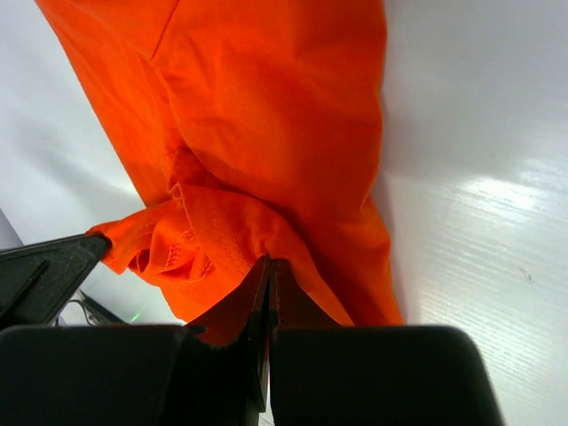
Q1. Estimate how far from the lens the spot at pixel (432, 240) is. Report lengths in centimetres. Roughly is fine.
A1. 16 centimetres

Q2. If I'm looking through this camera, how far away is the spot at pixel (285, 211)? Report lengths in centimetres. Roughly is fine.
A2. 17 centimetres

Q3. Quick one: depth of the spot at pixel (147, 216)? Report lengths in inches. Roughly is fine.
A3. 9 inches

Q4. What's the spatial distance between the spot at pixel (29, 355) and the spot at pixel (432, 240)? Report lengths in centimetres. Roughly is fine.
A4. 15 centimetres

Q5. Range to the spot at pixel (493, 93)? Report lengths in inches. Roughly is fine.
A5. 5 inches

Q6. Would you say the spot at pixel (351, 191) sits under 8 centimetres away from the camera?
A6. no

